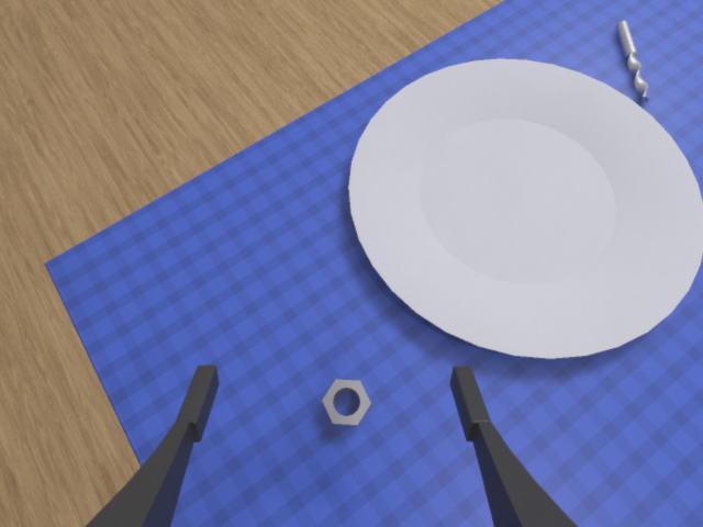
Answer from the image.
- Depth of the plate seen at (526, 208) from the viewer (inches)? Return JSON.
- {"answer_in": 12.8}
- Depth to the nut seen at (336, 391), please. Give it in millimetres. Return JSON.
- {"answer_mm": 268}
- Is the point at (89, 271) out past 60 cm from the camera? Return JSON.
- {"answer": false}
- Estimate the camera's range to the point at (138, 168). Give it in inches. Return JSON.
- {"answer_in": 58.0}
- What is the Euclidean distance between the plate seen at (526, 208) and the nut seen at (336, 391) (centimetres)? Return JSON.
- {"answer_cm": 19.1}
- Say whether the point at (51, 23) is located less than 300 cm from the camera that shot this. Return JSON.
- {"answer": true}
